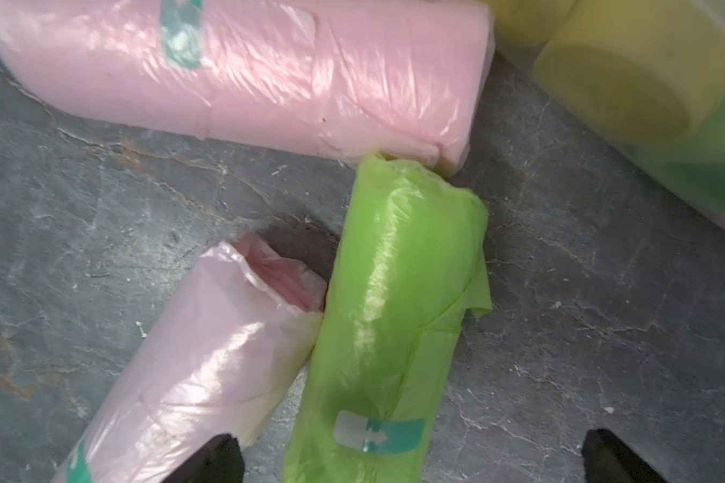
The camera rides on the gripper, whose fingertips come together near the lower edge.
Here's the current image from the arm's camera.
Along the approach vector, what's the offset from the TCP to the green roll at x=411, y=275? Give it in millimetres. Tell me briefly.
Looks like 29 mm.
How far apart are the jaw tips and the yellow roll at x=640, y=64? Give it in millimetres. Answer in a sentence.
The yellow roll at x=640, y=64 is 122 mm away.
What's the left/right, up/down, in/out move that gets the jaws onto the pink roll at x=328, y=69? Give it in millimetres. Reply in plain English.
24 mm to the left, 87 mm up and 52 mm forward, relative to the hand.
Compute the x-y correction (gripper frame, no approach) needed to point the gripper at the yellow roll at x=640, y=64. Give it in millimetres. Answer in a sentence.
Aligning the claw with the yellow roll at x=640, y=64 in the gripper's own frame takes 65 mm to the right and 88 mm up.
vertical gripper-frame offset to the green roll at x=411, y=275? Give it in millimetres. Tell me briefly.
Looks like 37 mm up.
